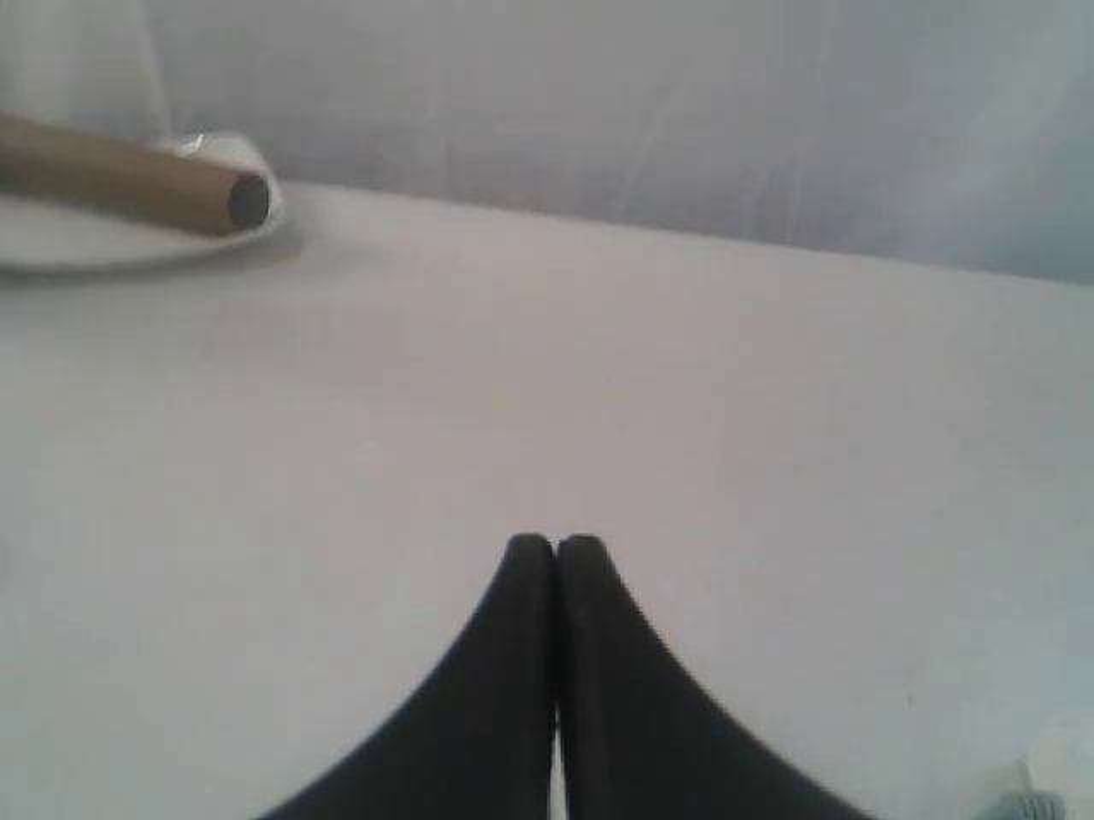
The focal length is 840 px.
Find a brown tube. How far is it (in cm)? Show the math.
Location: (99, 171)
Opposite edges: (123, 213), (138, 146)
Span in pixels = sqrt((138 - 123)^2 + (213 - 146)^2) = 69 px
Real span ≈ 4.7 cm
Distance = focal length * real span / span in pixels = 840 * 4.7 / 69 = 57.2 cm
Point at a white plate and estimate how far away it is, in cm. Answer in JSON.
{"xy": [47, 238], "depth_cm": 56.8}
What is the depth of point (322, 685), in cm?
28.4
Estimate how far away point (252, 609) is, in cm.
30.9
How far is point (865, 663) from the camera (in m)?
0.320
